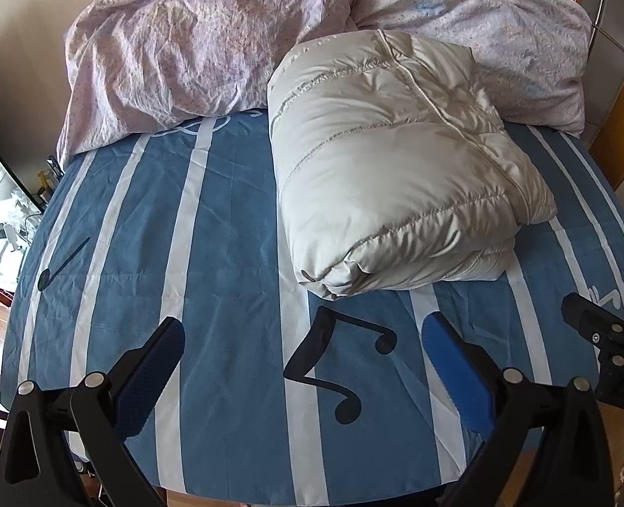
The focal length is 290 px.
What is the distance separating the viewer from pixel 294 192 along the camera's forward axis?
0.229 metres

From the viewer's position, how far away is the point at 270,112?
0.291 metres

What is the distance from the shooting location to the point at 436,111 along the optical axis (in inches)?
8.92

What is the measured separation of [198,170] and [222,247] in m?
0.140

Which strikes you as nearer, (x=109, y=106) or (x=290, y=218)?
(x=290, y=218)

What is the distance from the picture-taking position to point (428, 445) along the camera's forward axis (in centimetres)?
20.3

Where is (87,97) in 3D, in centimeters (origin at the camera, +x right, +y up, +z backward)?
(-41.4, 27.8, -34.4)

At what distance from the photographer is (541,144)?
403 millimetres

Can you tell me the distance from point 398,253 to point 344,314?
106mm

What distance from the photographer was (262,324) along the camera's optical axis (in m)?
0.267

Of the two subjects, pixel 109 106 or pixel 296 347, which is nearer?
pixel 296 347

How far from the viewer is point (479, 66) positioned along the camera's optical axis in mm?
345

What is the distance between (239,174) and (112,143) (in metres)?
0.292

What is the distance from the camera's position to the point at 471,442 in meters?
0.198

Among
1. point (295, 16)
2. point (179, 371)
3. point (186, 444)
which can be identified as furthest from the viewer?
point (295, 16)

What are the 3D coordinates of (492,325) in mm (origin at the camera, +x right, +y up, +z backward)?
(191, -80, -253)

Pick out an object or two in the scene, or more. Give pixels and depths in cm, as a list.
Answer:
- pink duvet (212, 36): 31.3 cm
- striped bedsheet (231, 221): 32.2 cm

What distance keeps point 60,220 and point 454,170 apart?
0.540 meters
